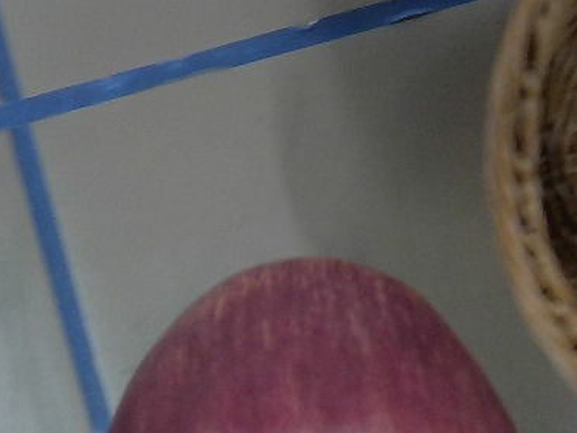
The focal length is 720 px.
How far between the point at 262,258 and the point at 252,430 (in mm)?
190

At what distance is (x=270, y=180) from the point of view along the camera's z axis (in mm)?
308

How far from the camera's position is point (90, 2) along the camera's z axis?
0.291 m

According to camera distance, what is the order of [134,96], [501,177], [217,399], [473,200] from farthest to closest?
1. [473,200]
2. [134,96]
3. [501,177]
4. [217,399]

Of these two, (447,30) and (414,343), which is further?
(447,30)

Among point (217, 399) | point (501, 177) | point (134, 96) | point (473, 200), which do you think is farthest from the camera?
point (473, 200)

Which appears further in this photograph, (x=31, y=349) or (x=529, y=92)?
(x=31, y=349)

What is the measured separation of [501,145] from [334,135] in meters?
0.080

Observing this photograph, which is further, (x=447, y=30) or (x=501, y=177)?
(x=447, y=30)

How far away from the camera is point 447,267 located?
12.61 inches

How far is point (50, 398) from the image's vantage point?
0.307m

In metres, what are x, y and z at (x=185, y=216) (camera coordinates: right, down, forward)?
(-0.044, 0.000, 0.305)

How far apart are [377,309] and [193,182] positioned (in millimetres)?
173

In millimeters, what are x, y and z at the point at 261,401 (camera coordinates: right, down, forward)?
(-5, 32, 125)

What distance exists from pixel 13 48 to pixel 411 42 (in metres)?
0.164

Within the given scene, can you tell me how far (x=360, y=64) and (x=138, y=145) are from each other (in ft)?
0.324

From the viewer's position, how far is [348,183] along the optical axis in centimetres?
31.1

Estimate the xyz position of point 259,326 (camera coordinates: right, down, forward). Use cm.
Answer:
(-0.6, 2.1, 13.9)

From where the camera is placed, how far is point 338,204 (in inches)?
12.29

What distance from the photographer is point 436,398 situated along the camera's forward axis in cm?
12.9

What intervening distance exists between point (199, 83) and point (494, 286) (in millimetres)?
156

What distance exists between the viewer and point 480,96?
31.3 centimetres

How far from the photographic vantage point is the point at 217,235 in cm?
30.8
